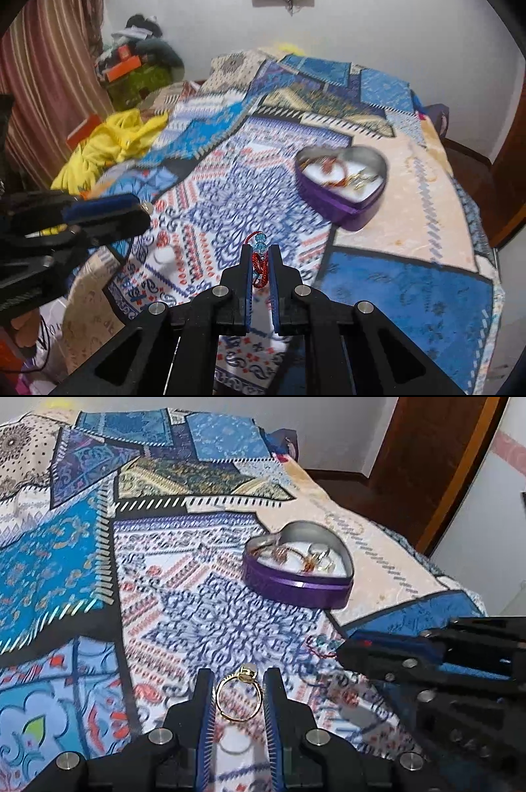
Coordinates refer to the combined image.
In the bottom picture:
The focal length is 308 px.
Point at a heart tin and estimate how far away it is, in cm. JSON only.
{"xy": [298, 573], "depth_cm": 24.3}
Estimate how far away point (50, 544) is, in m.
0.263
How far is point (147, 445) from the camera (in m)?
0.653
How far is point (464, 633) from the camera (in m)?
0.143
